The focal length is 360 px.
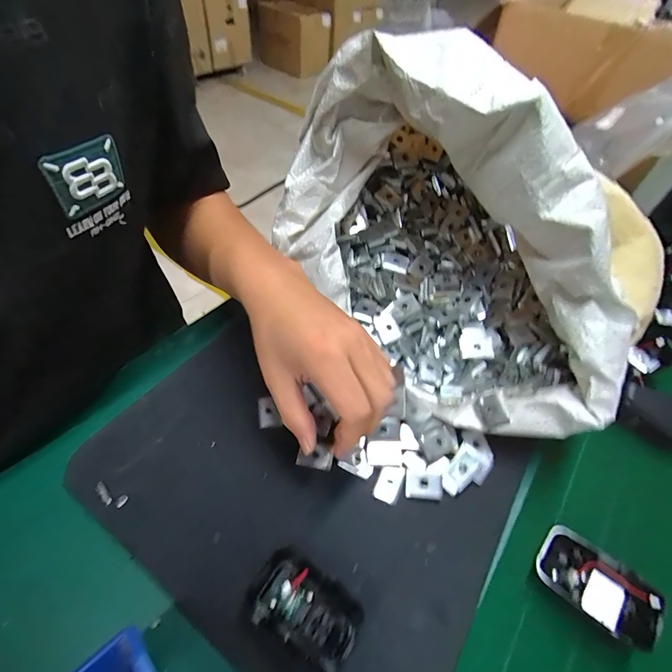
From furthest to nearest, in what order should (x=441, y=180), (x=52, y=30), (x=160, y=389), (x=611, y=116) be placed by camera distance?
(x=611, y=116) → (x=441, y=180) → (x=160, y=389) → (x=52, y=30)

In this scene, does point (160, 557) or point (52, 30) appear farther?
point (160, 557)

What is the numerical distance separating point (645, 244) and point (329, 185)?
35.5 cm

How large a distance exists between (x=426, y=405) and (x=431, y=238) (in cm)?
19.4

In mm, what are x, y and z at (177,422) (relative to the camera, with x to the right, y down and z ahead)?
(-132, 73, 299)

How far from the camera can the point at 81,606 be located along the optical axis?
0.740 ft

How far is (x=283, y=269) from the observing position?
27.6 centimetres

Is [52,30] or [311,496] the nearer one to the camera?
[52,30]

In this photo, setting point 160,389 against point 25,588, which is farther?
point 160,389

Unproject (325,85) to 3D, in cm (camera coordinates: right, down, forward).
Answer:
(-0.9, -21.3, 31.2)

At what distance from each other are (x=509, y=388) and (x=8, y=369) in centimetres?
36.2

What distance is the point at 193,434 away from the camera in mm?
293

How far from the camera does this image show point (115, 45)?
197mm

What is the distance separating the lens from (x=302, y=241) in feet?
1.135

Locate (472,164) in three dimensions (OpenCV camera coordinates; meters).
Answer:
(0.116, -0.145, 0.304)

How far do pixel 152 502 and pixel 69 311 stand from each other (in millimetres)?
146

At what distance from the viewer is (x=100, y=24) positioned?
7.34 inches

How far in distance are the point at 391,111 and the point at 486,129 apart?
0.106 metres

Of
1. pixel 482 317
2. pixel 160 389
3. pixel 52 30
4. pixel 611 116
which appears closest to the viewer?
pixel 52 30

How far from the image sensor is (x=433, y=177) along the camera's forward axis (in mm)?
415

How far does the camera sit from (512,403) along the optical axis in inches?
11.31

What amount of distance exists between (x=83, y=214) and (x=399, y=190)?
0.311 metres

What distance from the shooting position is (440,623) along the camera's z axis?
0.735 ft
